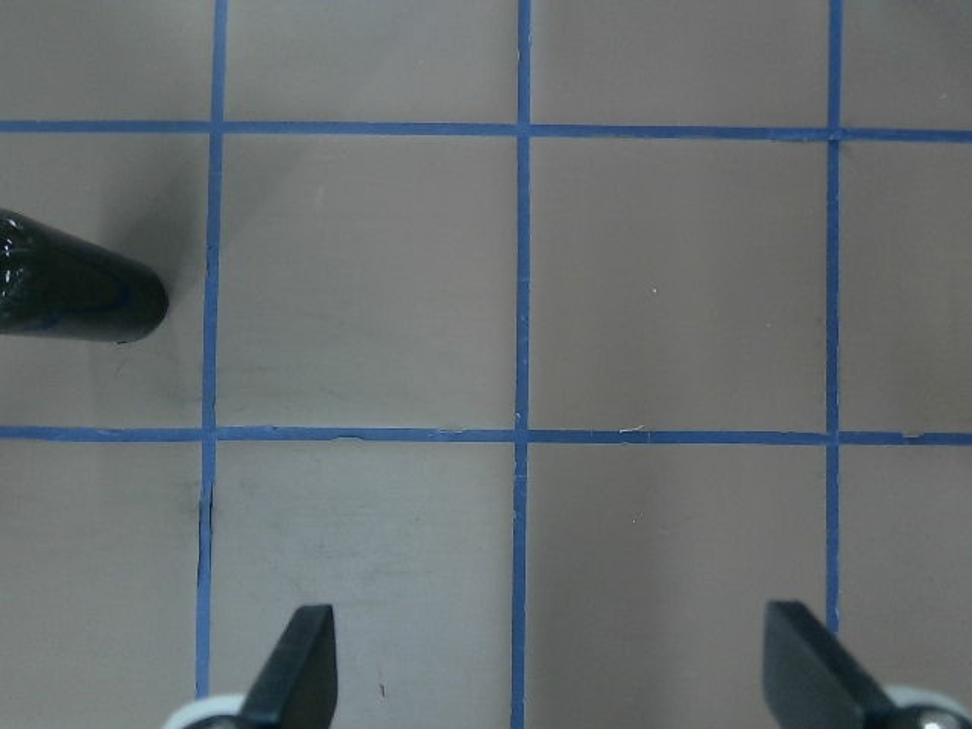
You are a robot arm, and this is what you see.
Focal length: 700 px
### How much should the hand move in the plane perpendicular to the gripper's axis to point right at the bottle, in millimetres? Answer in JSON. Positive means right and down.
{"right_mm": -267, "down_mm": -77}

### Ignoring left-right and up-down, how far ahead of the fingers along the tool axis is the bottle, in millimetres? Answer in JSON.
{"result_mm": 270}

